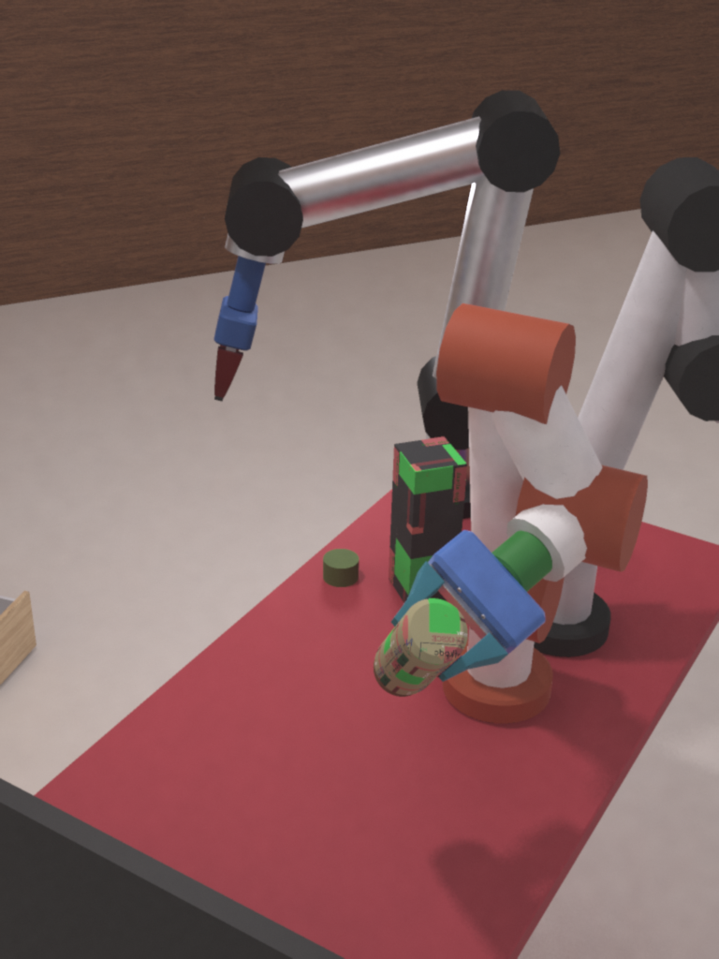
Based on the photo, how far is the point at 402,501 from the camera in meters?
1.630

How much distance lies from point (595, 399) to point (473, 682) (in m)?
0.365

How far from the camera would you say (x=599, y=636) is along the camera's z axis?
5.219 ft

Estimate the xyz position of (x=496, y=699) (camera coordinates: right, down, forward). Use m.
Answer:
(0.161, 0.258, 1.464)

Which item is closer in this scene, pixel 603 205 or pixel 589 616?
pixel 589 616

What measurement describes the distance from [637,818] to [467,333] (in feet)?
4.486

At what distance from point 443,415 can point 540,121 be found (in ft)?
1.418

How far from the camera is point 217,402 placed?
3671 mm

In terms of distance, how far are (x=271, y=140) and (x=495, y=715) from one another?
3347 mm

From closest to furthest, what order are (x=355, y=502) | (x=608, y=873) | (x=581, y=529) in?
(x=581, y=529), (x=608, y=873), (x=355, y=502)

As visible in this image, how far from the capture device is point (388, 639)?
3.844 ft

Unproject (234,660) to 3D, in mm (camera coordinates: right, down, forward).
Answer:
(-157, 228, 1570)

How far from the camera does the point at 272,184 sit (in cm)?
166.3

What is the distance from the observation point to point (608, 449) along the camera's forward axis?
1468 millimetres

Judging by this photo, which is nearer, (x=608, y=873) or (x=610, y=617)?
(x=610, y=617)

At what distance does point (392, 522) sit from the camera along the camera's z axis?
1.680 metres

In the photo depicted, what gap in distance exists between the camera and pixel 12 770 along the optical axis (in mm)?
2334

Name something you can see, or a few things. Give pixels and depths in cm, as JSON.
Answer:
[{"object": "jar", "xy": [420, 647], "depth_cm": 110.6}, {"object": "cylinder", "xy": [341, 568], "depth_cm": 169.9}]
